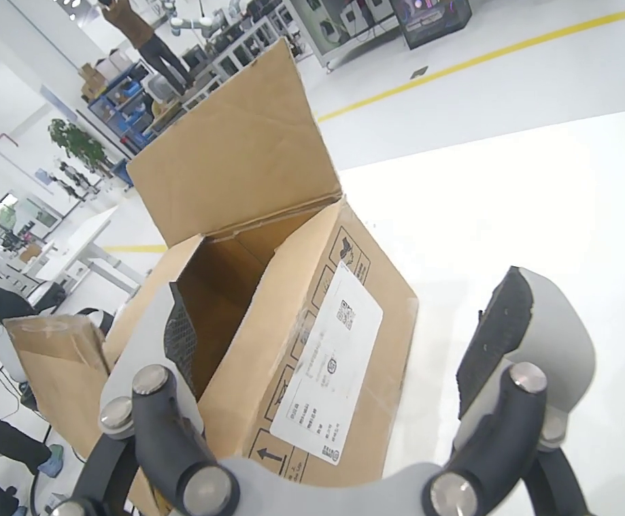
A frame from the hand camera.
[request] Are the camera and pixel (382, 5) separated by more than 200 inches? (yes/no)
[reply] No
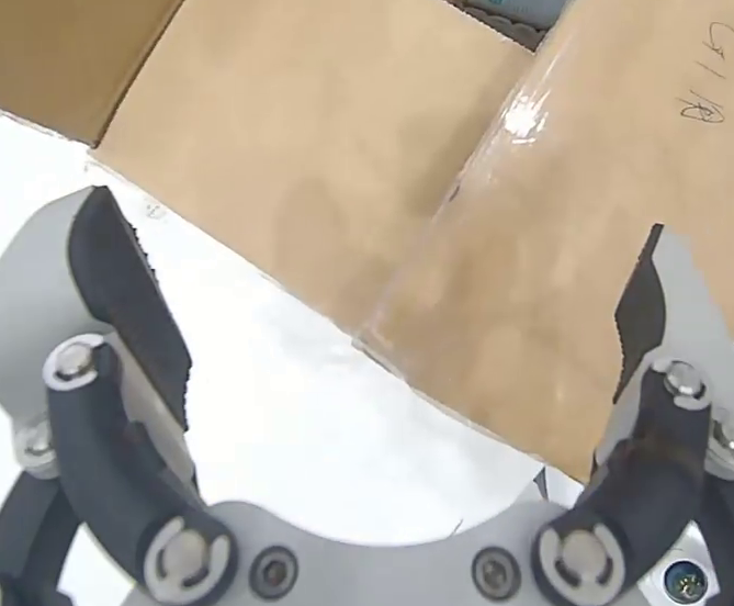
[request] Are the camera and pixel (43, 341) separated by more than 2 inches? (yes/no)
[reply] Yes
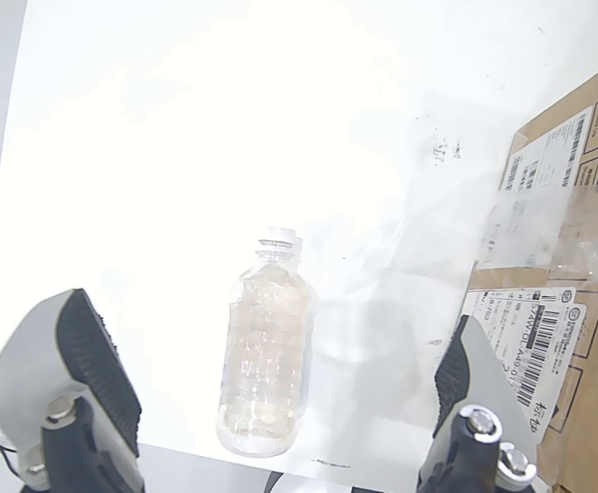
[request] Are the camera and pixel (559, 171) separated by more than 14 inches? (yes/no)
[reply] No
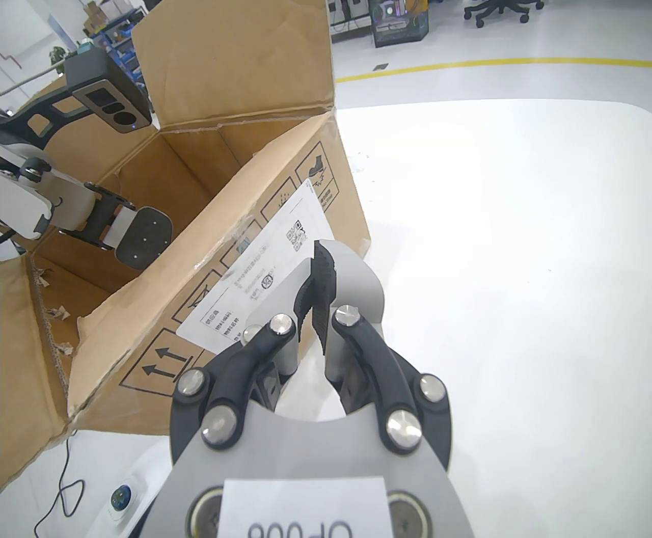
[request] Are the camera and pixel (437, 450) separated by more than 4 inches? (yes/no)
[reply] No
